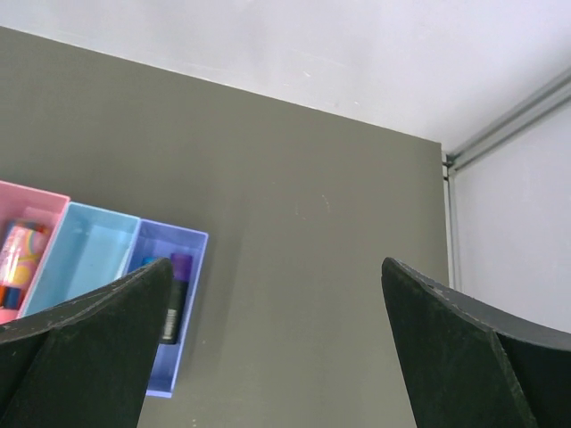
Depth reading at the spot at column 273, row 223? 49.2 centimetres
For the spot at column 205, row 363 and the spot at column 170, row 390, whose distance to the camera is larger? the spot at column 205, row 363
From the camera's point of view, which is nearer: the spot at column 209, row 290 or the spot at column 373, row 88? the spot at column 209, row 290
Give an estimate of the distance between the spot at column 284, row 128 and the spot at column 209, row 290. 27.0 centimetres
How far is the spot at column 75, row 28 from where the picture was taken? 47.5 centimetres
